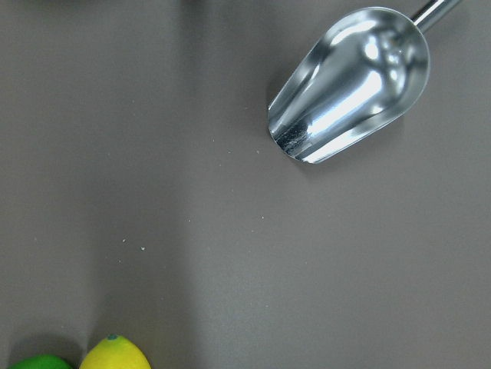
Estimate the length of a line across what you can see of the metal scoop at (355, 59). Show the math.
Real size: about 9.6 cm
Edges: (327, 31), (406, 110)
Apparent size = sqrt((406 - 327)^2 + (110 - 31)^2) = 112 px
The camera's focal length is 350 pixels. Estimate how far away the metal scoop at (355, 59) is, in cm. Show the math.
Distance = focal length * real size / apparent size = 350 * 9.6 / 112 = 30.0 cm
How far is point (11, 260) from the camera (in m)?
0.333
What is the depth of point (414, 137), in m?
0.344
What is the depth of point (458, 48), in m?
0.343
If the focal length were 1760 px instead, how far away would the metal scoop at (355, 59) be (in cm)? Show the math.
Distance = focal length * real size / apparent size = 1760 * 9.6 / 112 = 150.9 cm
